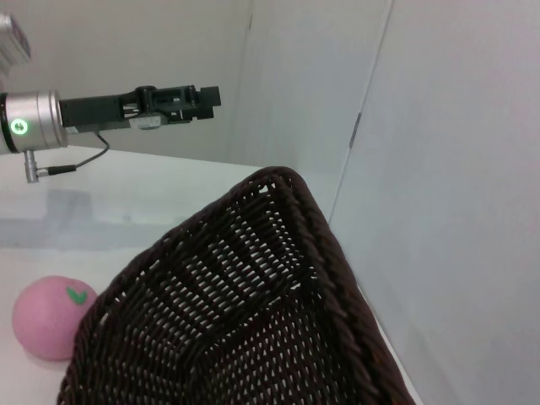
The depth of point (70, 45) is 1195 mm.
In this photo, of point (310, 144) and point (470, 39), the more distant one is point (310, 144).
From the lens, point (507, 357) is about 342 mm away.
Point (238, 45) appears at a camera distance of 1275 mm.
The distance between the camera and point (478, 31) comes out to 410 mm.
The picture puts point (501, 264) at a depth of 360 mm.
